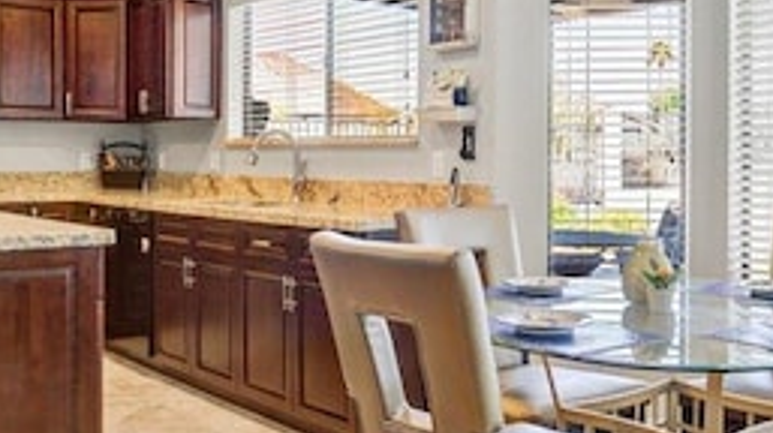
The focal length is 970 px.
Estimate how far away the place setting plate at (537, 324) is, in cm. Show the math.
Edges: (494, 323), (577, 328)
Real size ≈ 18.7 cm
Size in the image = sqrt((577 - 494)^2 + (328 - 323)^2) = 83 px
Distance = focal length * real size / size in the image = 970 * 18.7 / 83 = 218.5 cm
